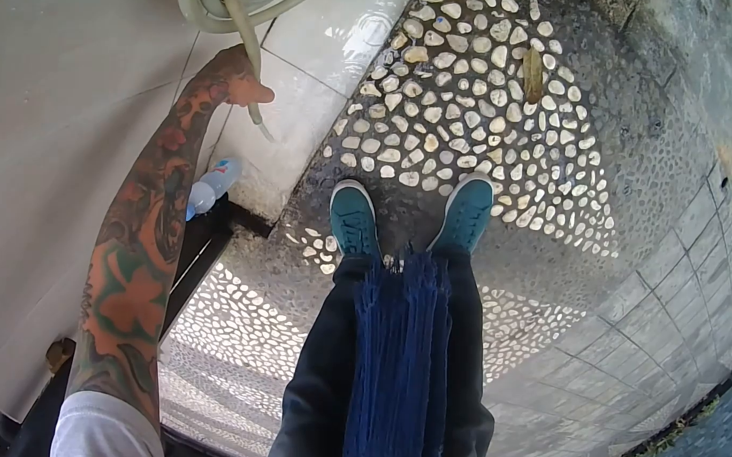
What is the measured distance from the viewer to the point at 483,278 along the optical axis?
84.4 centimetres

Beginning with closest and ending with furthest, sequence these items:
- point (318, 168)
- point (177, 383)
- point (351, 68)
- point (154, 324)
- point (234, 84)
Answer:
point (154, 324) < point (234, 84) < point (351, 68) < point (318, 168) < point (177, 383)

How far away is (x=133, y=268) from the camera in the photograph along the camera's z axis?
21.0 centimetres

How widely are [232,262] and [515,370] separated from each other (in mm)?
1075

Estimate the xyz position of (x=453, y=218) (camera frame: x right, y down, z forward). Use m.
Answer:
(0.189, -0.020, 0.687)

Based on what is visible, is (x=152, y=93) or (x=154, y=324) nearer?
(x=154, y=324)

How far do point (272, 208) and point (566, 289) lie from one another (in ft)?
2.884

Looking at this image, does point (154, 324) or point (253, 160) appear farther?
point (253, 160)

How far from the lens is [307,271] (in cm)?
87.9

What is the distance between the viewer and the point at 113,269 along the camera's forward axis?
0.640 ft

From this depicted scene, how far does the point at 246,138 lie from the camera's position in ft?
2.356

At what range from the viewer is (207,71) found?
12.07 inches

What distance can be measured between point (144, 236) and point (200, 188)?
1.503 ft

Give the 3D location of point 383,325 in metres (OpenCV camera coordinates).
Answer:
(0.029, 0.156, 0.513)

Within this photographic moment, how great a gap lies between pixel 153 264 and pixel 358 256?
1.698 feet

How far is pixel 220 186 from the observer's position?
0.689m

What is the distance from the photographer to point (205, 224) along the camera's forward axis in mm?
740

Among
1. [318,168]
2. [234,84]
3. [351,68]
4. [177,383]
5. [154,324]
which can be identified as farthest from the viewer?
[177,383]

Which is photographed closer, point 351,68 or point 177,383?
point 351,68

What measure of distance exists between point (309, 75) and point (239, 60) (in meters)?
0.344

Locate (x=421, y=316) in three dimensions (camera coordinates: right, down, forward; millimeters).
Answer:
(85, 132, 477)

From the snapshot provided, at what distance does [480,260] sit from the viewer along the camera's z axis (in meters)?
0.811

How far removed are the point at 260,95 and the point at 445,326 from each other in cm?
42.5
